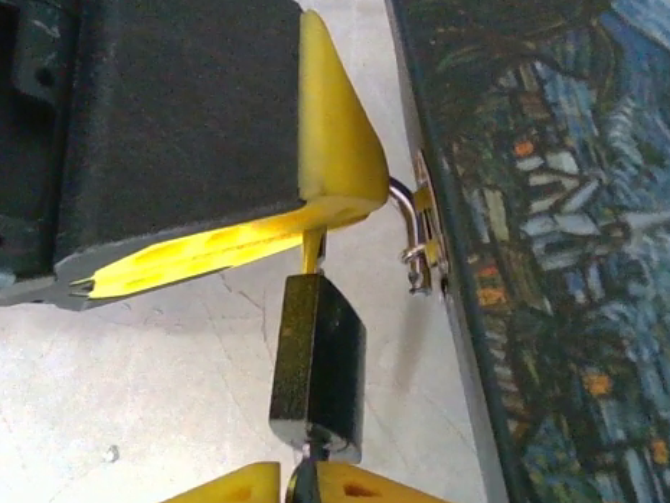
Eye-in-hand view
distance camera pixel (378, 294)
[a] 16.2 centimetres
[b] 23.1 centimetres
[a]
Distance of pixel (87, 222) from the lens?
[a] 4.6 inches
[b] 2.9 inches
[b]
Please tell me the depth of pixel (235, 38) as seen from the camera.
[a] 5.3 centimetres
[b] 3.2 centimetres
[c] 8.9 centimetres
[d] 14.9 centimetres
[c]
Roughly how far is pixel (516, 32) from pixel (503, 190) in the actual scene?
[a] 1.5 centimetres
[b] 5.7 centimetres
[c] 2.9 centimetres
[c]
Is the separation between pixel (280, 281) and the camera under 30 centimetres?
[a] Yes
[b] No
[a]
